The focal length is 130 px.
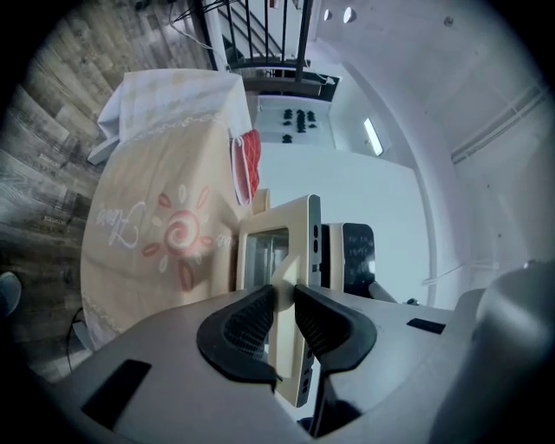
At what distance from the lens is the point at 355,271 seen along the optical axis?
205 millimetres

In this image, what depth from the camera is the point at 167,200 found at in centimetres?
11.2

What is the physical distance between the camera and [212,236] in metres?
0.155

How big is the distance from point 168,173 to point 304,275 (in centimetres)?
17.8

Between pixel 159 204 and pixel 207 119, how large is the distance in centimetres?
12.3

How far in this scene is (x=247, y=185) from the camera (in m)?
0.224

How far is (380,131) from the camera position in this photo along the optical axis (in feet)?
7.162

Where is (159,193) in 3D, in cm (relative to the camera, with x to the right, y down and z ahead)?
(-13.5, -2.9, 11.4)

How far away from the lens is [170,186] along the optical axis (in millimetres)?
115

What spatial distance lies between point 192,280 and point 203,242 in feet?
0.139

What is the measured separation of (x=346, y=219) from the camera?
747 millimetres

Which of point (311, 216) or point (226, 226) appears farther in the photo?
point (226, 226)

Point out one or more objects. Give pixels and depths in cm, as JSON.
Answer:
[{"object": "handle", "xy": [282, 279], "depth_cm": 10.0}]

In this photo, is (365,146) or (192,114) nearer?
(192,114)

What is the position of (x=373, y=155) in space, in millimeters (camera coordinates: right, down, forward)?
(2038, -1417, 2349)

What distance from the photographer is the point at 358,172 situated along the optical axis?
82.4cm

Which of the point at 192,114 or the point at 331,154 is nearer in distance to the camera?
the point at 192,114

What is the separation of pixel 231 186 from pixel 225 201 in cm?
3.4
